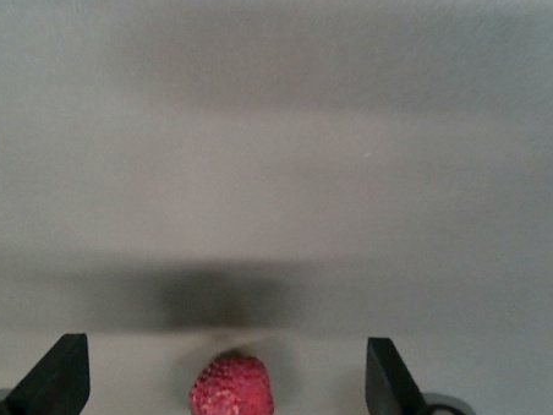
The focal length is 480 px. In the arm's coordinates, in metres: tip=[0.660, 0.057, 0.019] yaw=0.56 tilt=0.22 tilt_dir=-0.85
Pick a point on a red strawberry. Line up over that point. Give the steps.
Red strawberry: pixel (231, 404)
Spot straight below the gripper: (233, 314)
Error right in the picture ≈ -0.002 m
Error up in the picture ≈ -0.021 m
Picture right, in the arm's axes = (cos(yaw), sin(yaw)) = (cos(0.56), sin(0.56)) = (0.847, 0.531)
Picture up, in the arm's axes = (-sin(yaw), cos(yaw)) = (-0.531, 0.847)
Move = error right × picture right + error up × picture up = -0.002 × (0.847, 0.531) + (-0.021) × (-0.531, 0.847) = (0.009, -0.019) m
New position = tip + move = (0.660, 0.057) + (0.009, -0.019) = (0.669, 0.038) m
Length of the move = √(0.009² + (-0.019)²) = 0.021 m
Lined up before moving (within 0.02 m)? 0.021 ≥ 0.02, so no
